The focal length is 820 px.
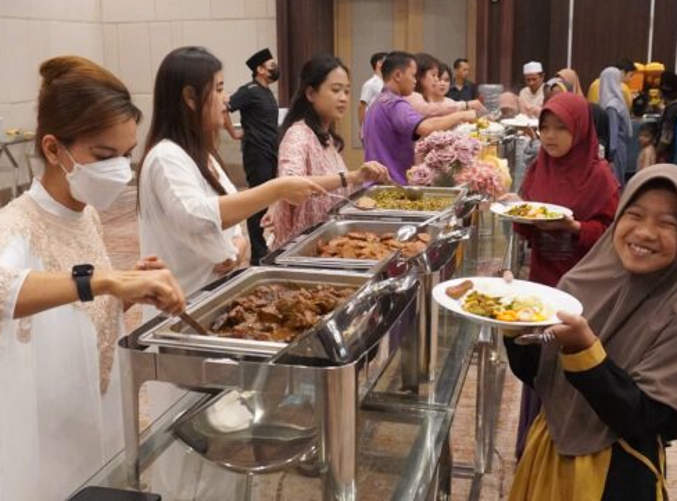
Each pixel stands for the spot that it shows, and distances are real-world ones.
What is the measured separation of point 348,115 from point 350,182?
6.47 m

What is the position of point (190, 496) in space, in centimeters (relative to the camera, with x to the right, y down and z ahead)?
(-21, 34, 116)

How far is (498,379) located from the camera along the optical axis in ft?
11.0

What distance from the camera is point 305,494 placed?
1.17m

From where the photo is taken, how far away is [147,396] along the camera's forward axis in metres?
1.76

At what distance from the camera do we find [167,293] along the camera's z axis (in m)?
1.29

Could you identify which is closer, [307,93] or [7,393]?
[7,393]

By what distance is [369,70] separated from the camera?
8771mm

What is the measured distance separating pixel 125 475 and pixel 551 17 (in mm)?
8010

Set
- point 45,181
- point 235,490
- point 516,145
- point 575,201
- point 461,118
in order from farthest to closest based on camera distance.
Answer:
point 516,145 > point 461,118 > point 575,201 > point 45,181 > point 235,490

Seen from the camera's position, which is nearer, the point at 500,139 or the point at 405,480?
the point at 405,480

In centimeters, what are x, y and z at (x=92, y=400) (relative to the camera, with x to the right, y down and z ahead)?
(-46, 28, 153)

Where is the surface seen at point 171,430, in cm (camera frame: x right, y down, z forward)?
(-27, 29, 132)

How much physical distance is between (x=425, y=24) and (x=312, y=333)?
778 cm

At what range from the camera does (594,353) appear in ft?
4.61

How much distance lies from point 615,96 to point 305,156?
4.29m

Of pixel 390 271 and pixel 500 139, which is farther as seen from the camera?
pixel 500 139

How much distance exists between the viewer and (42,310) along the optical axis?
4.37ft

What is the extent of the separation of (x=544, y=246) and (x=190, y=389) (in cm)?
161

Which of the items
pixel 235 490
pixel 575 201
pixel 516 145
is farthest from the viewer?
pixel 516 145

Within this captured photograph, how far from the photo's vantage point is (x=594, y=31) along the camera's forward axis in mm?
8225

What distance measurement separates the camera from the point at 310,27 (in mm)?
7986

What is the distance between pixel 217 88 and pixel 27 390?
900 millimetres
